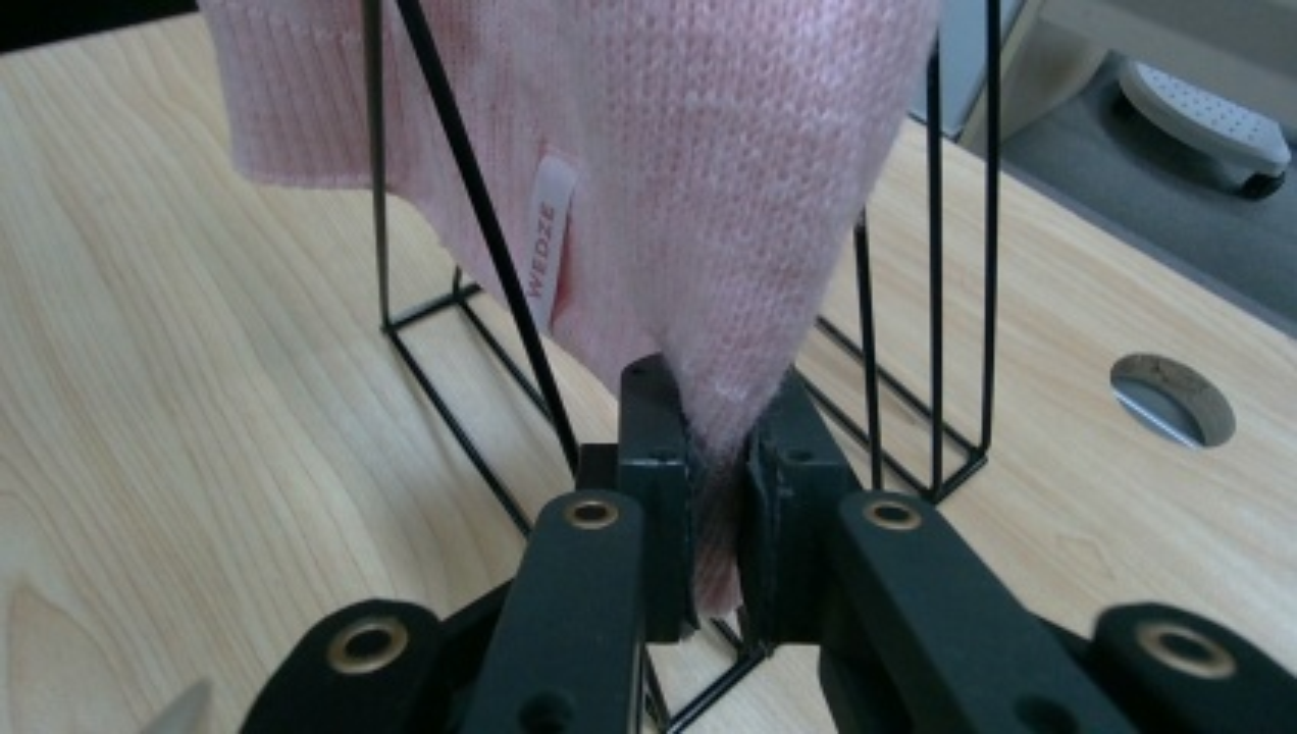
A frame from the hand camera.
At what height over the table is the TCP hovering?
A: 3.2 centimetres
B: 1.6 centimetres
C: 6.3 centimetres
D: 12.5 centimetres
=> D
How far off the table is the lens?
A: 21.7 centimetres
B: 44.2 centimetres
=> A
